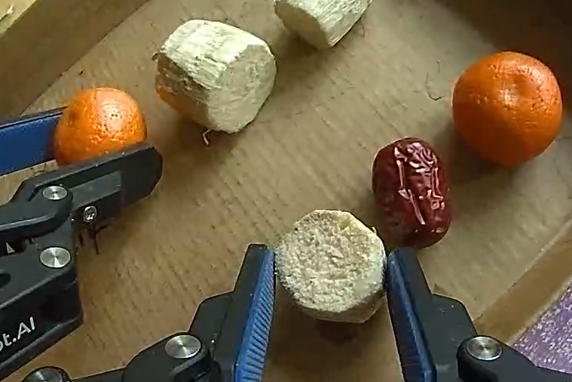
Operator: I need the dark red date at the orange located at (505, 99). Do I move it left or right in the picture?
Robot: right
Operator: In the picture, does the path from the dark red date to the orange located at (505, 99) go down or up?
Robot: up
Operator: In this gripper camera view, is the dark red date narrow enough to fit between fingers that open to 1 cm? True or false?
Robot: False.
